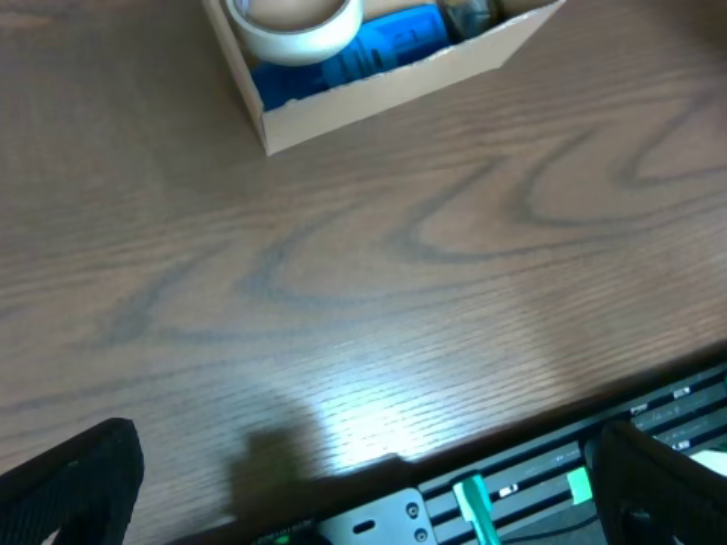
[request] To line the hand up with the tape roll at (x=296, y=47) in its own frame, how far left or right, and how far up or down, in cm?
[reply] left 4.3 cm, then up 6.5 cm
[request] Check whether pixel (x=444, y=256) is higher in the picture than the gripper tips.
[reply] yes
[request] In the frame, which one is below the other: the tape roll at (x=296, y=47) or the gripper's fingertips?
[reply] the gripper's fingertips
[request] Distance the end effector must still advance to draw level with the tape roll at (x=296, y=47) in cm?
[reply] 27.4 cm
